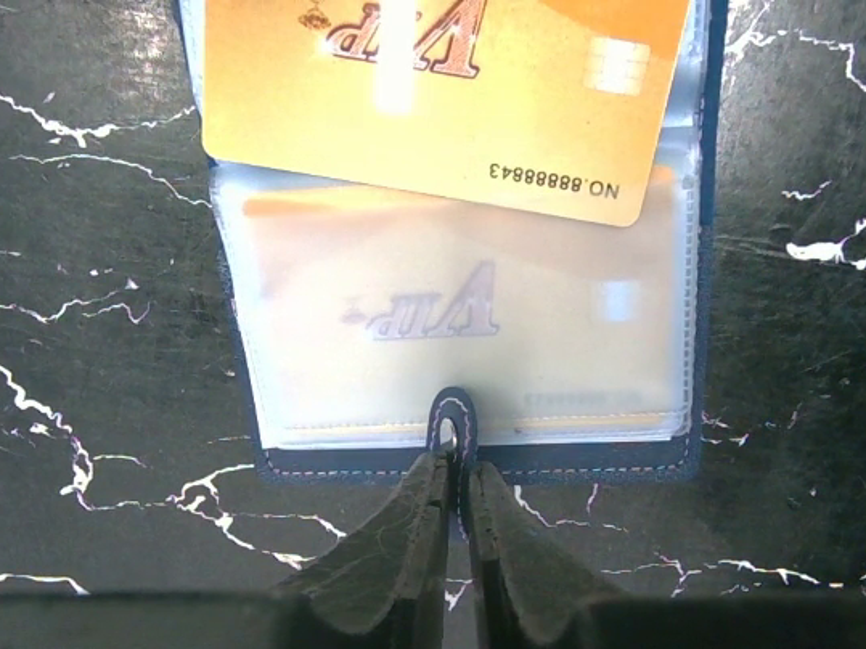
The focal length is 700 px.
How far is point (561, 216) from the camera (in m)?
0.134
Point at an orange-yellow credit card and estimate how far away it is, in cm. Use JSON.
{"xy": [471, 100], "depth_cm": 12.7}
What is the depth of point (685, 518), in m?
0.170
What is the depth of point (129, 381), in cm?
16.7
